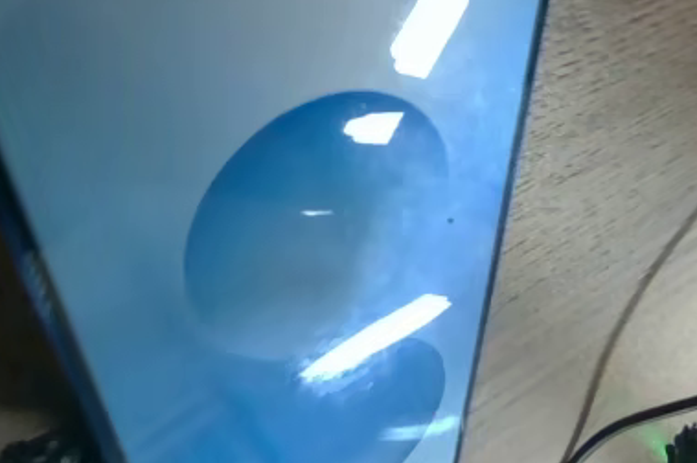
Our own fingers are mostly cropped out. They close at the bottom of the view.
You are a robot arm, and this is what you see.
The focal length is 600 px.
The hand-frame displacement from the fingertips to the phone is 0.018 m left, 0.059 m up and 0.001 m back.
